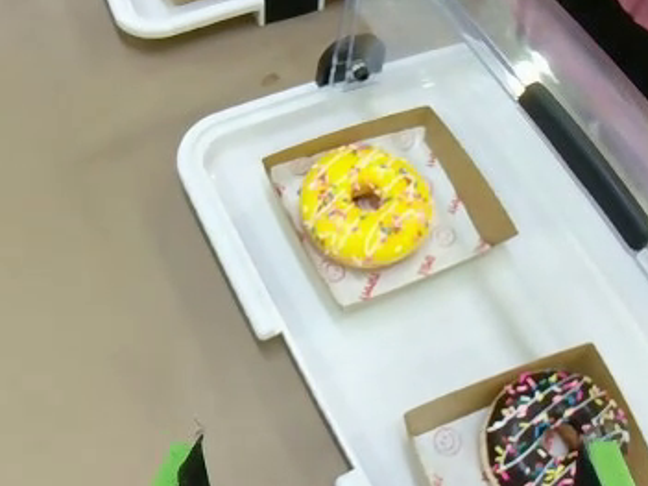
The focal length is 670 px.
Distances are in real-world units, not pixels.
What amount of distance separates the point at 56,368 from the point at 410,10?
35.3 centimetres

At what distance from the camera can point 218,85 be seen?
1.801 feet

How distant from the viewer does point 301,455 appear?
1.324 ft

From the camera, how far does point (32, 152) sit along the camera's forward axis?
1.653 feet

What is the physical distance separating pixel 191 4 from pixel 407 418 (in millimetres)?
404

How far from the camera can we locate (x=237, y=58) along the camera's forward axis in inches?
22.28

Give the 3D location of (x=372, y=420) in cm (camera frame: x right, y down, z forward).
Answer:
(2.9, 11.2, 41.1)

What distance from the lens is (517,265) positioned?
0.48 m

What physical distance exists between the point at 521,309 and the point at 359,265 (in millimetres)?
122

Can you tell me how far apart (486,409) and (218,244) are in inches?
8.20

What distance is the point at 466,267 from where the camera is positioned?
1.551 ft

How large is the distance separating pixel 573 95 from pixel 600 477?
0.24m

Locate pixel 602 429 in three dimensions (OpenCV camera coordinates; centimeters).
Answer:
(17.1, 11.5, 37.6)

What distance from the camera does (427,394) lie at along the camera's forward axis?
1.390 feet

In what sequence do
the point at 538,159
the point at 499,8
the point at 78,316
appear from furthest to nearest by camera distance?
1. the point at 538,159
2. the point at 78,316
3. the point at 499,8

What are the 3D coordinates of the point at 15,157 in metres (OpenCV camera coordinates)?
(-0.250, -0.070, 0.500)

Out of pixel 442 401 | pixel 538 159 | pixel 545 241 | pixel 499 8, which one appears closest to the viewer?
pixel 499 8

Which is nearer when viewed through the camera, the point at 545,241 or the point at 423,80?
the point at 545,241

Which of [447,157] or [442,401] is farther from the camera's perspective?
[447,157]

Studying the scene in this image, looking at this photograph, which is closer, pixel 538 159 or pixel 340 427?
pixel 340 427

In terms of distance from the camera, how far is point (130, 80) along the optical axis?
0.55 m

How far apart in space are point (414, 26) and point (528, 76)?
0.19 meters

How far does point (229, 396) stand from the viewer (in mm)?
419
